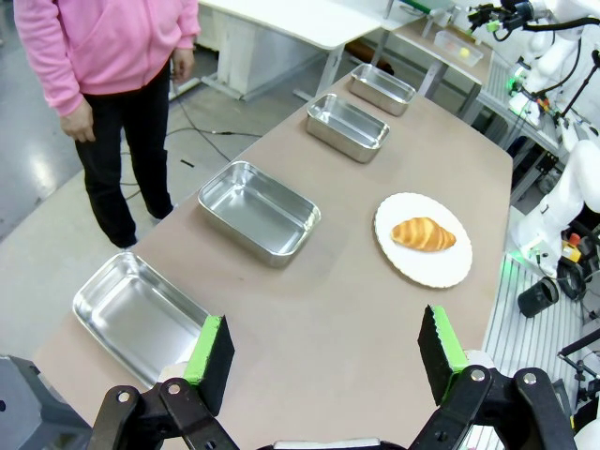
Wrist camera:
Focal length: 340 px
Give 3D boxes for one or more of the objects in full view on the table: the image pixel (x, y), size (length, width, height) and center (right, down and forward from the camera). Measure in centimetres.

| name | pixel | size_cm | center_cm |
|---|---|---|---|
| rectangular metal tray | [146, 323] | [16.6, 12.9, 4.5] | [-22.3, 12.6, 42.1] |
| rectangular metal tray | [249, 206] | [18.4, 13.4, 5.3] | [-7.3, -1.6, 56.4] |

